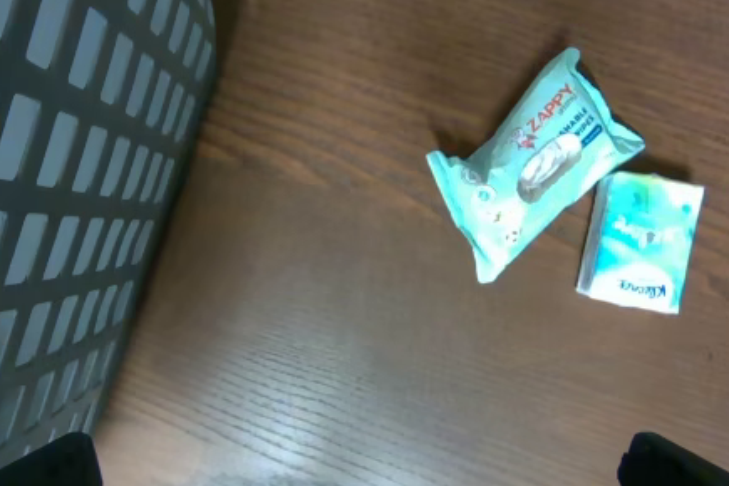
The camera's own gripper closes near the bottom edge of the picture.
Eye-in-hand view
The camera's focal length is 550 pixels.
EE-frame vertical error the teal wipes pack at pixel [557, 146]: 0.4 centimeters up.
the teal tissue pack at pixel [646, 210] ahead of fingertips along the tool axis: 21.7 centimeters.
side offset from the jaws to the teal wipes pack at pixel [557, 146]: 11.0 centimeters right.
